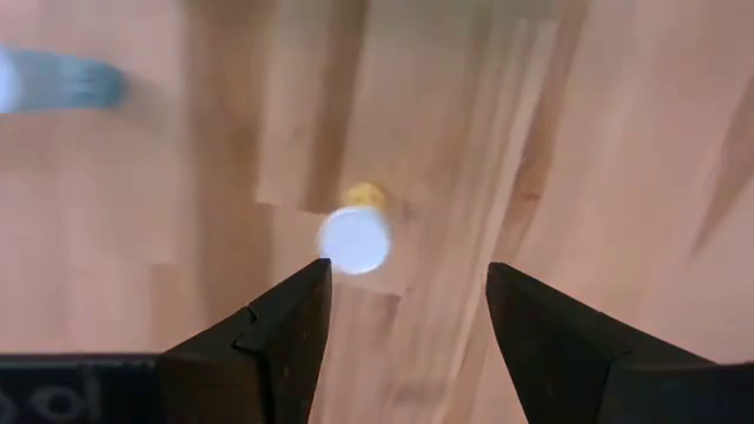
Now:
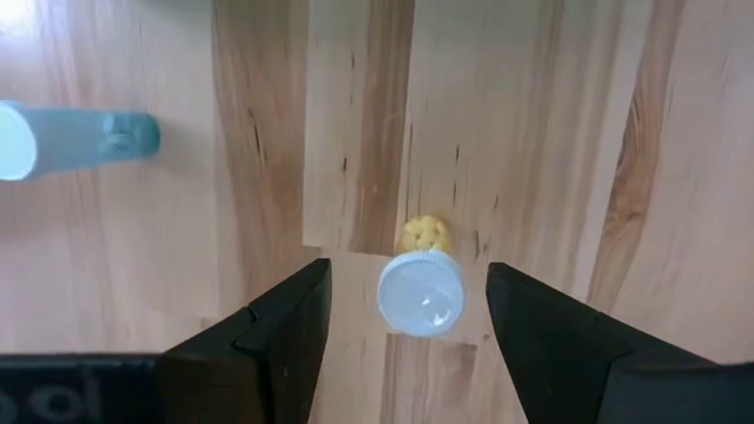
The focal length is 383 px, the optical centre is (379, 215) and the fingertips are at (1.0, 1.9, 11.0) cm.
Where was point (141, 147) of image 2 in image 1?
[105, 97]
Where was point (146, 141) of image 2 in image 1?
[111, 92]
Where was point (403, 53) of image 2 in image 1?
[358, 43]
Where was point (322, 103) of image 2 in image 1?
[281, 76]
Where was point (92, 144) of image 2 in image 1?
[62, 89]
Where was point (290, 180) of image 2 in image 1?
[248, 143]
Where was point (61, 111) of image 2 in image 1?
[36, 53]
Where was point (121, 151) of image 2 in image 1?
[86, 99]
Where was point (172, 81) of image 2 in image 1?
[141, 38]
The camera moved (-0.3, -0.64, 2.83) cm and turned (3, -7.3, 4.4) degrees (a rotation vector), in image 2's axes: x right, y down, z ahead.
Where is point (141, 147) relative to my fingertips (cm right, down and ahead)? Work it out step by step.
Match in image 1: (105, 97)
Lens distortion: small
Without the rotation = (105, 97) rotated by (-3, 7.3, -4.4) degrees = (169, 144)
Shift in x = 169 - 141 = 28 px
Pixels from centre = 169 - 379 = -210 px
Depth = (focal length × move right - pixels from centre × move ahead) / shift = (383 × (-0.3) - (-210) × 2.83) / 28 = (-114.9 - (-594.3)) / 28 = 479.4 / 28 = 17.1 cm
Right of the camera = (x - centre x) × depth / focal length = (141 - 379) × 17.1 / 383 = -10.6 cm
Down from the camera = (y - centre y) × depth / focal length = (147 - 215) × 17.1 / 383 = -3.0 cm
From the fingertips = (right, down, depth) - fingertips = (-10.6, -3.0, 17.1) - (1.0, 1.9, 11.0) = (-11.6, -4.9, 6.1) cm
Between the fingers? no
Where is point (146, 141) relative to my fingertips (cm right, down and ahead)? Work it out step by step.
Match in image 1: (111, 92)
Lens distortion: small
Without the rotation = (111, 92) rotated by (-3, 7.3, -4.4) degrees = (174, 139)
Shift in x = 174 - 146 = 28 px
Pixels from centre = 174 - 379 = -205 px
Depth = (focal length × move right - pixels from centre × move ahead) / shift = (383 × (-0.3) - (-205) × 2.83) / 28 = (-114.9 - (-580.15)) / 28 = 465.25 / 28 = 16.6 cm
Right of the camera = (x - centre x) × depth / focal length = (146 - 379) × 16.6 / 383 = -10.1 cm
Down from the camera = (y - centre y) × depth / focal length = (141 - 215) × 16.6 / 383 = -3.2 cm
From the fingertips = (right, down, depth) - fingertips = (-10.1, -3.2, 16.6) - (1.0, 1.9, 11.0) = (-11.1, -5.1, 5.6) cm
Between the fingers? no
